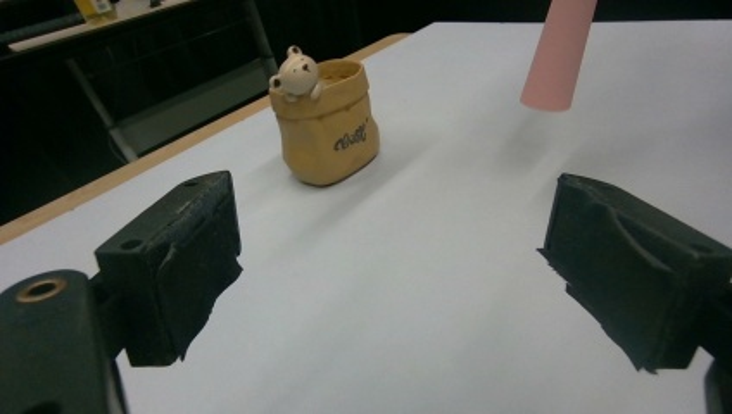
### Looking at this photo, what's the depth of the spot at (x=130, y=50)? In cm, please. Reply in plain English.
Measured from the camera, the spot at (x=130, y=50) is 150.4 cm away.

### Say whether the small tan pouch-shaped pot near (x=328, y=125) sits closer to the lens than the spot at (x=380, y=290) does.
nope

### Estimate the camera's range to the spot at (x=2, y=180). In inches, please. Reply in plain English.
In camera coordinates, the spot at (x=2, y=180) has a depth of 51.6 in.

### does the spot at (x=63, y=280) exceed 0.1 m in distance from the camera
nope

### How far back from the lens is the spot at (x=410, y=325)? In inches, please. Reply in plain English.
Measured from the camera, the spot at (x=410, y=325) is 7.6 in away.

